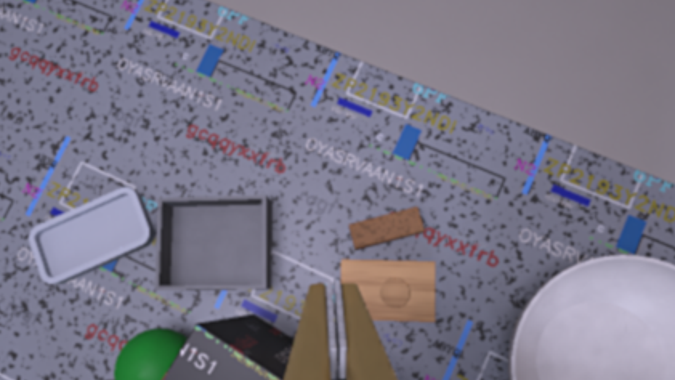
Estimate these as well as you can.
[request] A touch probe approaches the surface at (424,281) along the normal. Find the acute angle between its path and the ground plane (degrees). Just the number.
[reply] 90
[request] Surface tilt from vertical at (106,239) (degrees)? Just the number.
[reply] 90
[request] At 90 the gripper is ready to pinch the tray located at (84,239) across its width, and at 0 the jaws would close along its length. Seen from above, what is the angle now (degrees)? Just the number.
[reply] 22
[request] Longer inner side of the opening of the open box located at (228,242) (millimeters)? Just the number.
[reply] 88
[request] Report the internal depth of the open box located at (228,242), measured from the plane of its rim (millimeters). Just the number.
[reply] 27
